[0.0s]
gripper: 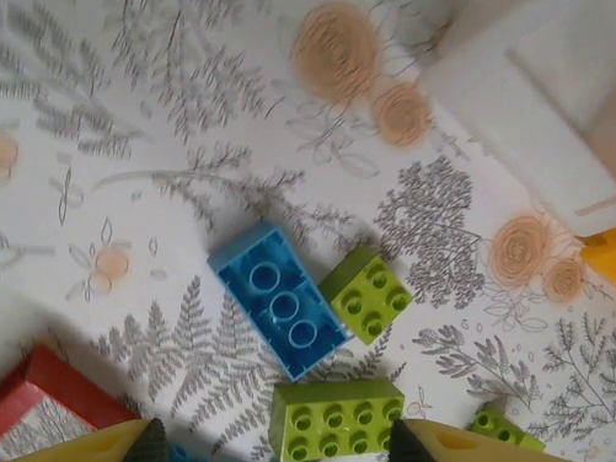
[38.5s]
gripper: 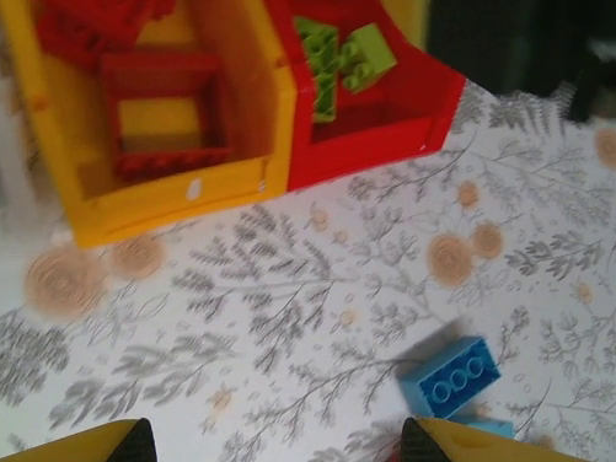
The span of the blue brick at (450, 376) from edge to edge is 3.7 centimetres.
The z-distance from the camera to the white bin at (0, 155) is 19.4 centimetres.
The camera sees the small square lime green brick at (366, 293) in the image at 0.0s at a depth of 21.5 centimetres.
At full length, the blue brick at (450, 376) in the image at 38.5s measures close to 6.9 centimetres.
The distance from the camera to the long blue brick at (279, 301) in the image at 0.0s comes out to 20.5 centimetres.
